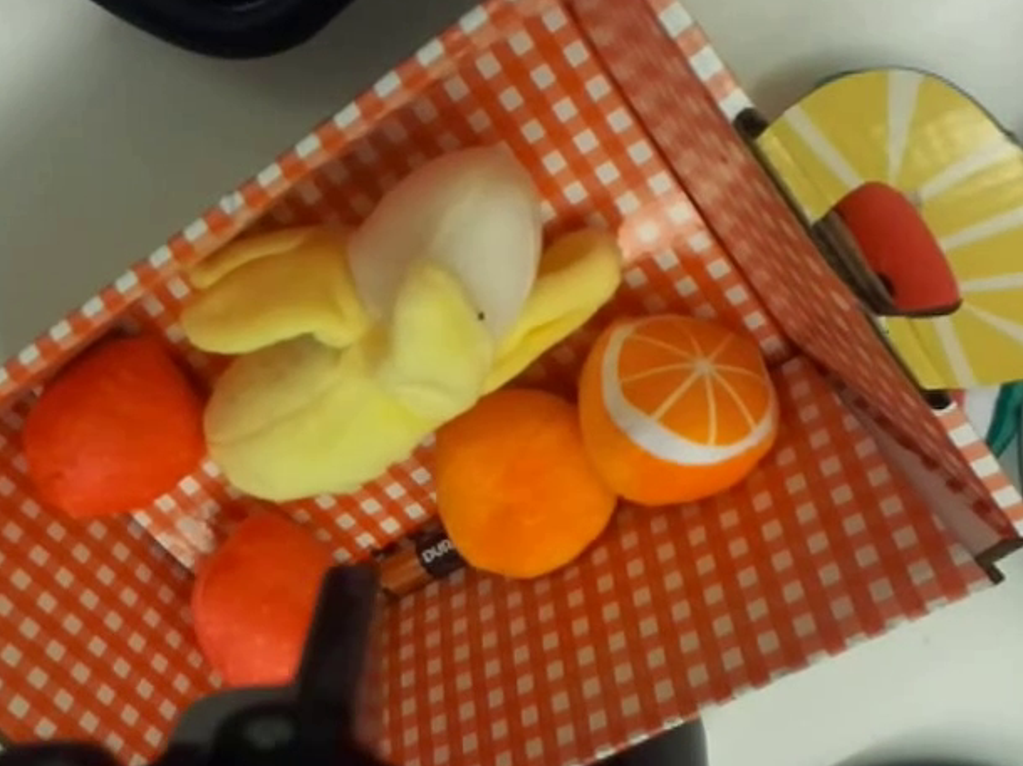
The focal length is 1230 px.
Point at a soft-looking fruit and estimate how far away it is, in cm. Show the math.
Pixel: (675, 372)
Edges: (581, 409), (777, 409)
Size in the image = 777 − 581 = 196 px
Physical size ≈ 5.4 cm
Distance = focal length × physical size / size in the image = 1230 × 5.4 / 196 = 33.9 cm
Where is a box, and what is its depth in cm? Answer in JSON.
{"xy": [534, 674], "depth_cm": 36.4}
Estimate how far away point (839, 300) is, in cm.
27.3
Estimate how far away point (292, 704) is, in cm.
12.1
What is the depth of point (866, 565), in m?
0.316
